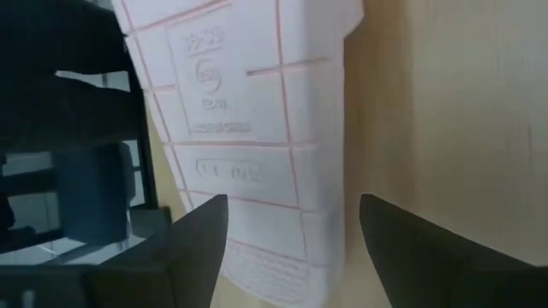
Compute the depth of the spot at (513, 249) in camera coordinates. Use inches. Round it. 4 in
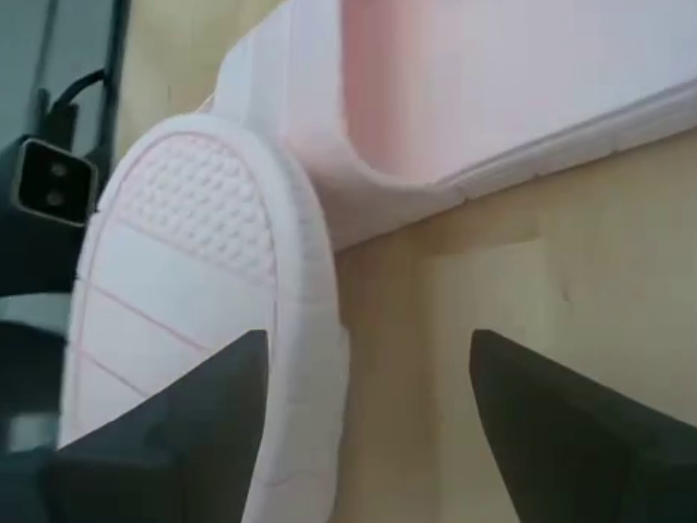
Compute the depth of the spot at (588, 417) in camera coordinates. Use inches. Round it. 3 in
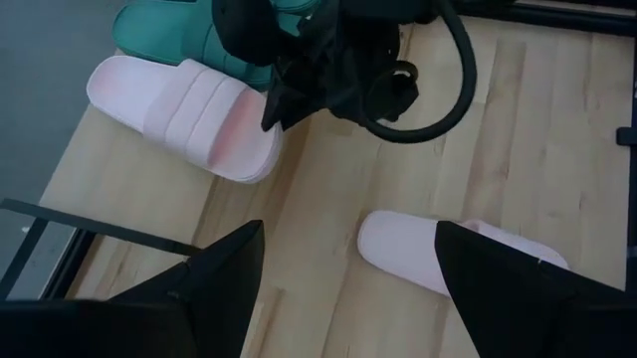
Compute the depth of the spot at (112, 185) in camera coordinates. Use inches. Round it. 14 in
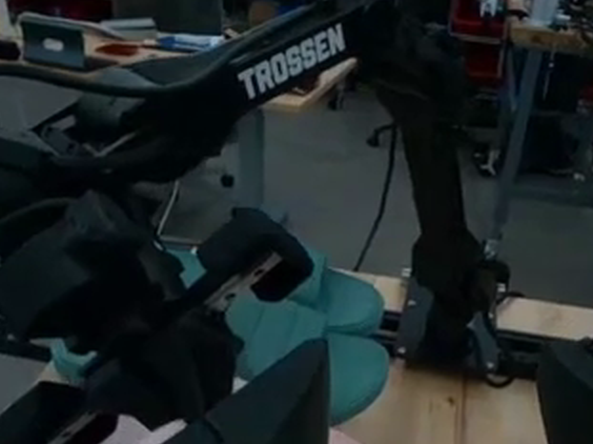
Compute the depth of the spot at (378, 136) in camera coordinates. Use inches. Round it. 159 in
